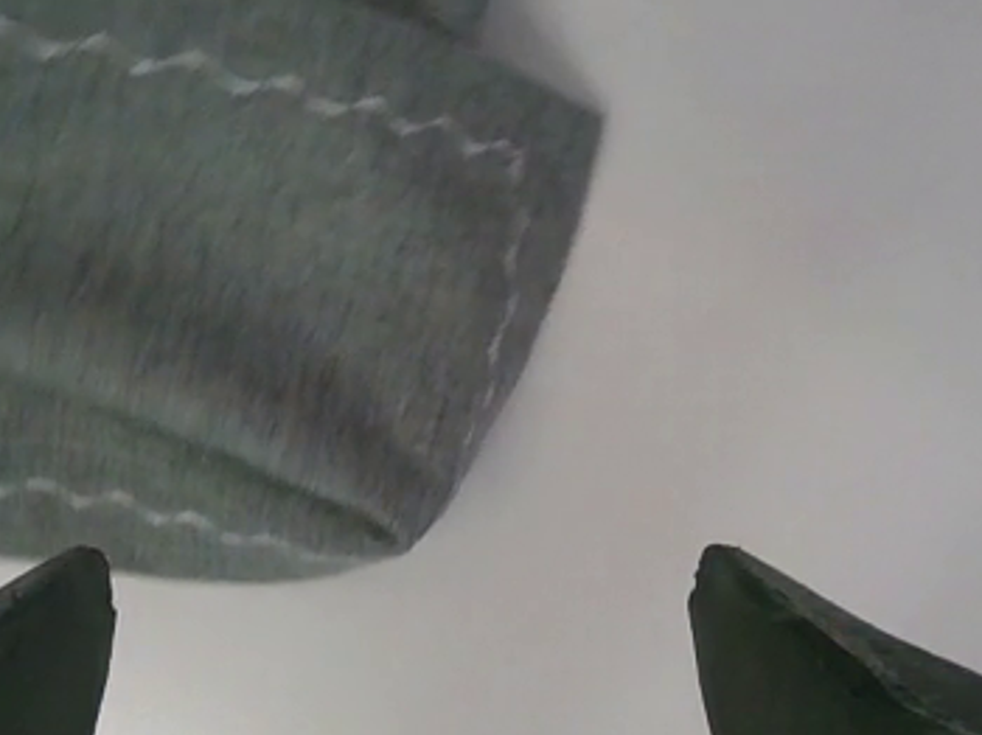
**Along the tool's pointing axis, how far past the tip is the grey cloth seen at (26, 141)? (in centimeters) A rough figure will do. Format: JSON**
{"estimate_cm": 16}

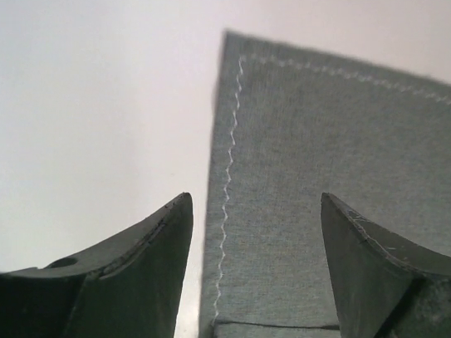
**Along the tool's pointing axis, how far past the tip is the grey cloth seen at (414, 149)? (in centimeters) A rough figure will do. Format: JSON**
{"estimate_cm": 22}

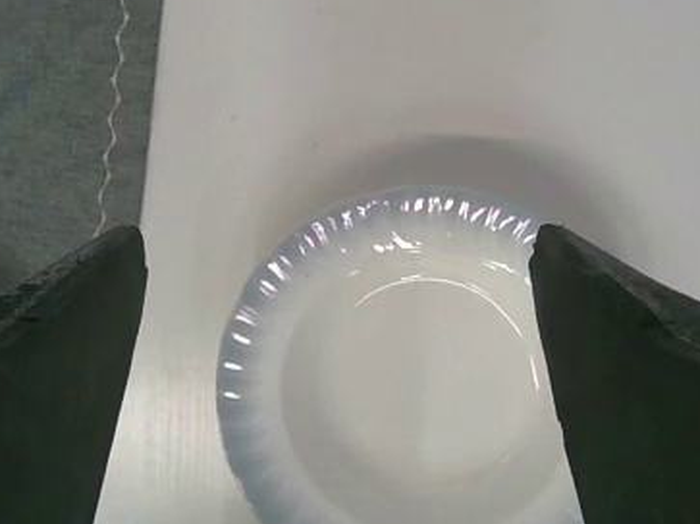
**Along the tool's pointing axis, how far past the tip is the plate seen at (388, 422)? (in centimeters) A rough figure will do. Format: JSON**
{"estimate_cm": 6}

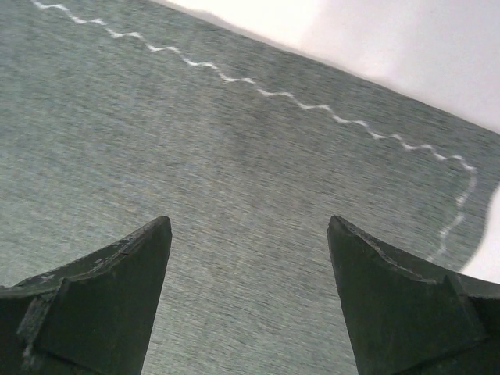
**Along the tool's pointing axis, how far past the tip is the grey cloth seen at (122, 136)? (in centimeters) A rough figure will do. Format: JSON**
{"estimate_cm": 9}

